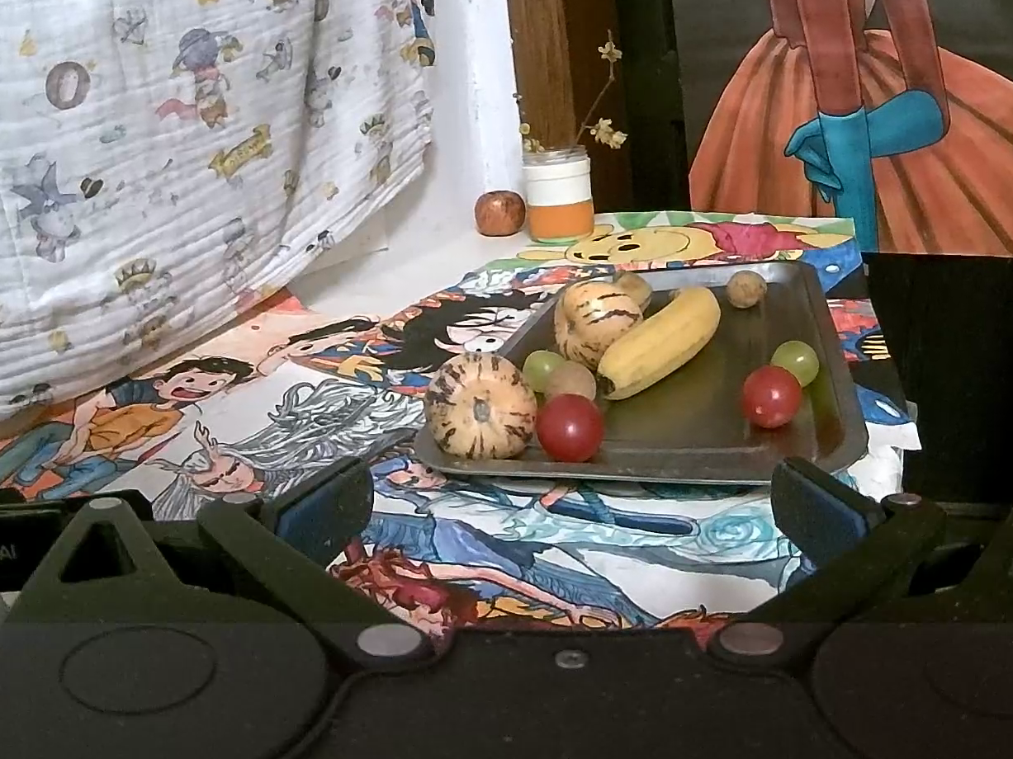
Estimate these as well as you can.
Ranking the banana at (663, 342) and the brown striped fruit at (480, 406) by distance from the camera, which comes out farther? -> banana
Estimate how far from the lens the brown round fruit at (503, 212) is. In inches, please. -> 30.2
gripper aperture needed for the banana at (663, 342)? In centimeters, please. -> 3.2
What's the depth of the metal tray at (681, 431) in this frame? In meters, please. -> 0.284
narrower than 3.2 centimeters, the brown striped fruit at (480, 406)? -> nope
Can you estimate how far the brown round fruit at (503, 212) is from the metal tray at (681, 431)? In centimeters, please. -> 53.6
